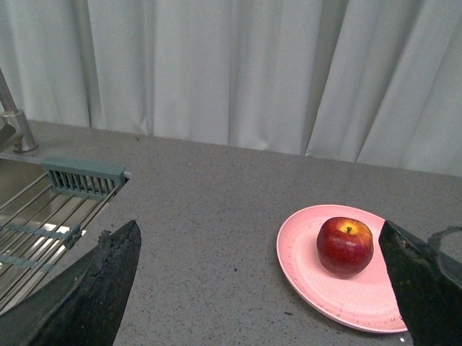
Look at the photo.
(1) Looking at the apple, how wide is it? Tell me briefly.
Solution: A gripper closing on the apple needs an opening of about 73 millimeters.
